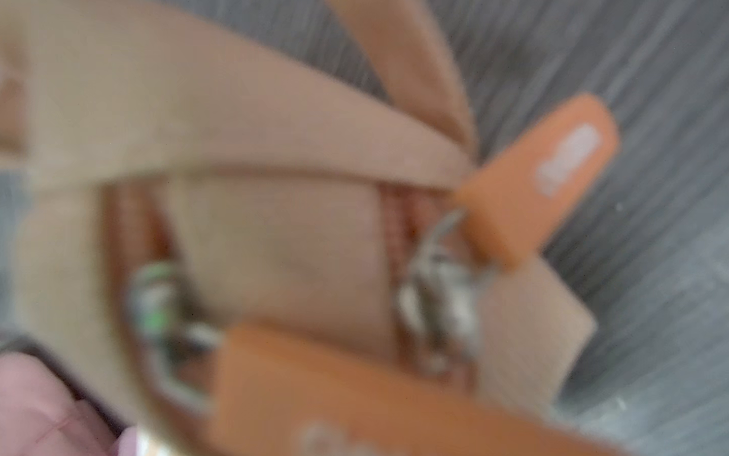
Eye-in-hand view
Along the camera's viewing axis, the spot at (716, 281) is 2.3 inches out.
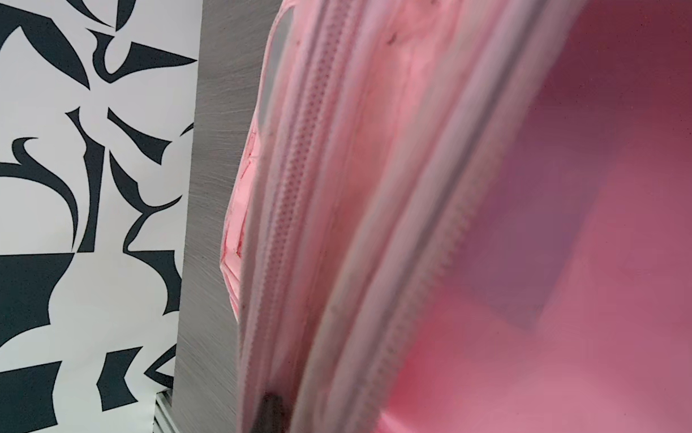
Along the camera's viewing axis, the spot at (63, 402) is 23.1 inches out.
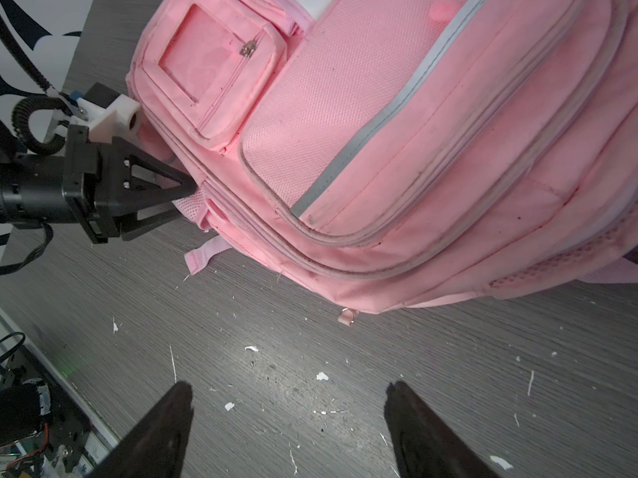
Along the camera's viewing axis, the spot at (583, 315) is 8.0 inches out.
